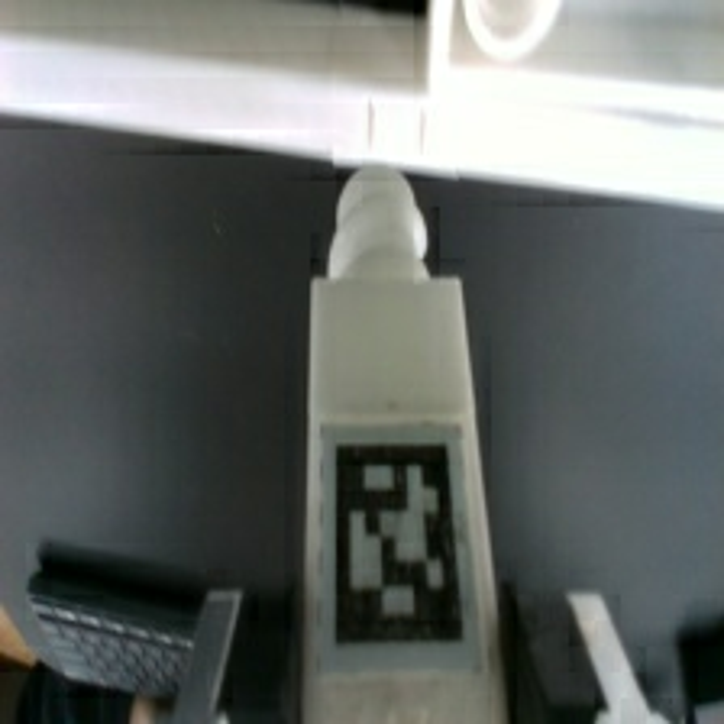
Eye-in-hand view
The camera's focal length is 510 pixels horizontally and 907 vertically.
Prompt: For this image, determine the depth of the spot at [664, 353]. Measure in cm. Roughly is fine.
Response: 28 cm.

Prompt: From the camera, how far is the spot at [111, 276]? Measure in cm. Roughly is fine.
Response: 29 cm.

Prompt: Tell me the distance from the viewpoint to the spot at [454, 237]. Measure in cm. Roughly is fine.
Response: 25 cm.

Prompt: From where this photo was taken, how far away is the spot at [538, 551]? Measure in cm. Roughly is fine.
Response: 38 cm.

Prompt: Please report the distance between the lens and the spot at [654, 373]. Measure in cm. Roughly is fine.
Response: 29 cm.

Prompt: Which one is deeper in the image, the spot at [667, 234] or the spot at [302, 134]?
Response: The spot at [667, 234].

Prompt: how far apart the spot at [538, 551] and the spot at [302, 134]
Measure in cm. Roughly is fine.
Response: 27 cm.

